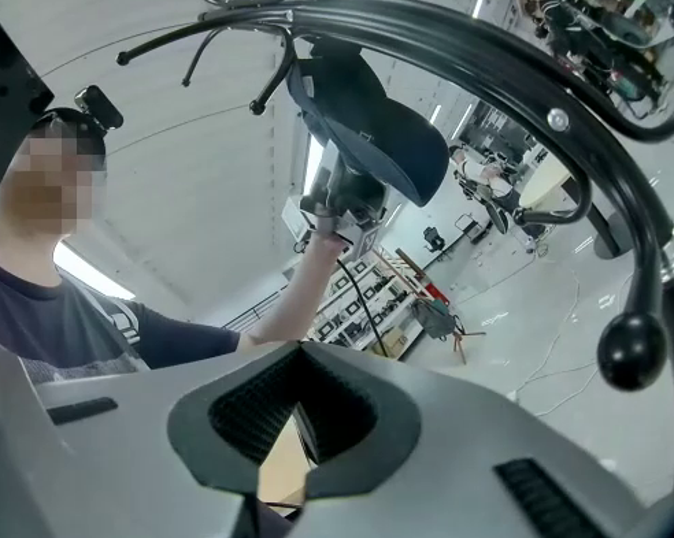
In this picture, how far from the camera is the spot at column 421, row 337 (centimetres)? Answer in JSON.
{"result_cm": 320.5}
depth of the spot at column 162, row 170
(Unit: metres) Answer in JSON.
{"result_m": 1.232}
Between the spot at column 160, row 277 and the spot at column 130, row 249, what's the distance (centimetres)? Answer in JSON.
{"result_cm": 72.4}
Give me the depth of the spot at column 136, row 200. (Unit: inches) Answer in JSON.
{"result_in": 48.1}
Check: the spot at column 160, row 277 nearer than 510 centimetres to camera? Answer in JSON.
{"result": true}
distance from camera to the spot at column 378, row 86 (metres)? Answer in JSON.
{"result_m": 0.213}
